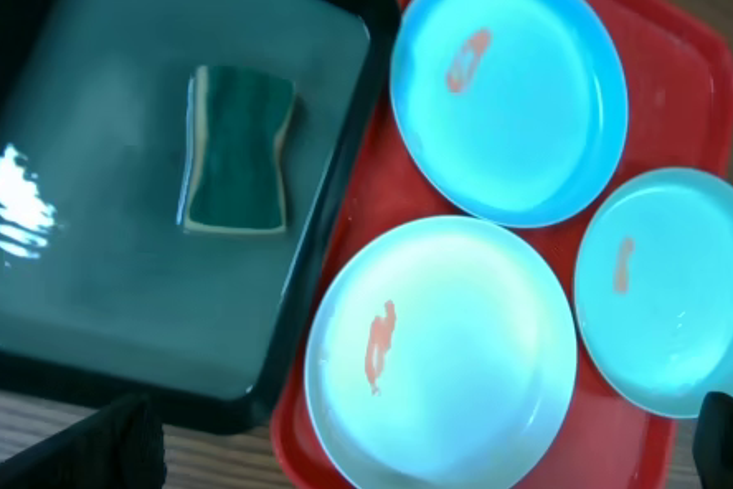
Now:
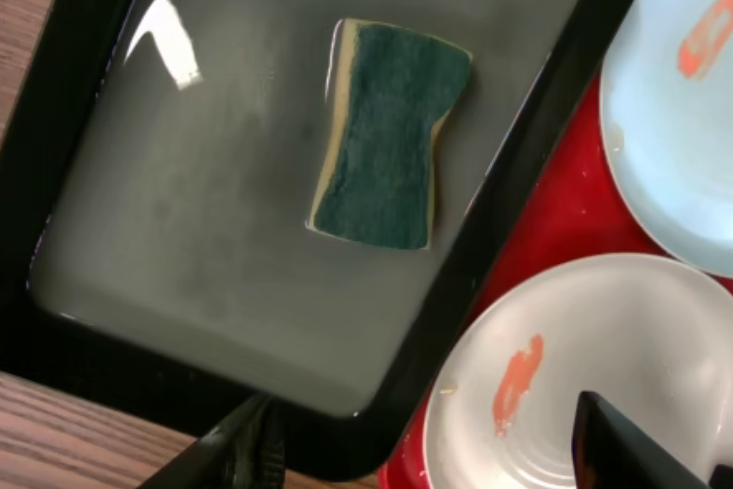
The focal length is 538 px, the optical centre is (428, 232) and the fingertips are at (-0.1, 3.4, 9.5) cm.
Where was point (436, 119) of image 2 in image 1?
[276, 131]
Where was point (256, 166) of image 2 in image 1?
[134, 187]
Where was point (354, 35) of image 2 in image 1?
[205, 73]
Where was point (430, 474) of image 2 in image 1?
[325, 446]
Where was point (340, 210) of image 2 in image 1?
[210, 203]
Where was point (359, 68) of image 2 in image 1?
[211, 96]
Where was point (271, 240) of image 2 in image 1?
[151, 246]
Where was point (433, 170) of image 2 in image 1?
[280, 172]
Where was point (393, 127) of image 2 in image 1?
[242, 137]
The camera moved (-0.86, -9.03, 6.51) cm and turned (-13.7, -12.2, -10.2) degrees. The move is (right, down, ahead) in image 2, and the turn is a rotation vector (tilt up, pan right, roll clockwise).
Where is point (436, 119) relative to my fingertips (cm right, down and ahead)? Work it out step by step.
Same point in image 1: (276, 131)
Lens distortion: small
With the camera's turn undone = (276, 131) rotated by (13.7, 12.2, 10.2) degrees = (420, -22)
Parallax in y = -22 − 119 = -141 px
Pixels from centre = -22 − 232 = -254 px
Depth = (focal length × move down − pixels from centre × move ahead) / parallax = (538 × (-9.03) − (-254) × 6.51) / (-141) = (-4858.14 − (-1653.54)) / (-141) = -3204.6 / (-141) = 22.7 cm
Right of the camera = (x − centre x) × depth / focal length = (436 − 428) × 22.7 / 538 = 0.3 cm
Down from the camera = (y − centre y) × depth / focal length = (119 − 232) × 22.7 / 538 = -4.8 cm
Offset = (right, down, depth) − fingertips = (0.3, -4.8, 22.7) − (-0.1, 3.4, 9.5) = (0.4, -8.2, 13.2) cm
Between the fingers? no
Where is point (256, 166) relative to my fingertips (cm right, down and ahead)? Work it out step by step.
Same point in image 1: (134, 187)
Lens distortion: small
With the camera's turn undone = (134, 187) rotated by (13.7, 12.2, 10.2) degrees = (280, 21)
Parallax in y = 21 − 166 = -145 px
Pixels from centre = 21 − 232 = -211 px
Depth = (focal length × move down − pixels from centre × move ahead) / parallax = (538 × (-9.03) − (-211) × 6.51) / (-145) = (-4858.14 − (-1373.61)) / (-145) = -3484.53 / (-145) = 24.0 cm
Right of the camera = (x − centre x) × depth / focal length = (256 − 428) × 24.0 / 538 = -7.7 cm
Down from the camera = (y − centre y) × depth / focal length = (166 − 232) × 24.0 / 538 = -2.9 cm
Offset = (right, down, depth) − fingertips = (-7.7, -2.9, 24.0) − (-0.1, 3.4, 9.5) = (-7.6, -6.3, 14.5) cm
Between the fingers? no
